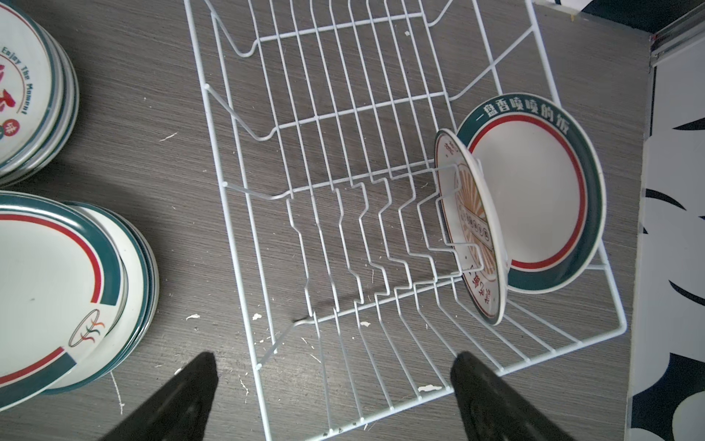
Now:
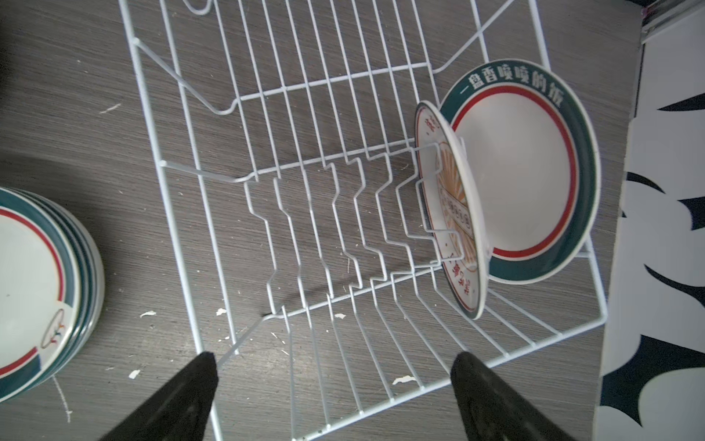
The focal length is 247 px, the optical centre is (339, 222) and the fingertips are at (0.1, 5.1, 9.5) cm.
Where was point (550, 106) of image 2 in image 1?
[558, 133]
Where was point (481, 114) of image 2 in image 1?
[496, 139]
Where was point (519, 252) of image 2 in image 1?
[536, 263]
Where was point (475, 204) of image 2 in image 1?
[493, 218]
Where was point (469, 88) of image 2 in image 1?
[484, 116]
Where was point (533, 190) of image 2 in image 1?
[549, 205]
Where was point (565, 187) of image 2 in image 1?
[575, 204]
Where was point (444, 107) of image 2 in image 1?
[461, 131]
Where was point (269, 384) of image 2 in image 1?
[299, 387]
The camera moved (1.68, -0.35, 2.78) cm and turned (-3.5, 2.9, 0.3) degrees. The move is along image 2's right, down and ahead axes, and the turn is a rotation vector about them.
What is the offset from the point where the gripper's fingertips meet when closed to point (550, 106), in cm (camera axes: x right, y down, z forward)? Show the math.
In image 1: (558, 133)
Lens distortion: small, but non-square pixels can throw off triangulation
Depth ~ 17.0 cm
Right of the camera ~ 14.6 cm
Down from the camera ~ -7.5 cm
From the fingertips = (right, down, depth) - fingertips = (14.6, -7.5, 17.0) - (0.1, 5.1, 9.5) = (14.5, -12.6, 7.5) cm
Between the fingers? no
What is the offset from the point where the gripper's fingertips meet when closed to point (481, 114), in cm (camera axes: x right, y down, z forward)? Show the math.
In image 1: (496, 139)
Lens distortion: small, but non-square pixels can throw off triangulation
Depth ~ 21.4 cm
Right of the camera ~ 12.4 cm
Down from the camera ~ -8.8 cm
From the fingertips = (right, down, depth) - fingertips = (12.4, -8.8, 21.4) - (0.1, 5.1, 9.5) = (12.3, -13.9, 11.9) cm
Between the fingers? no
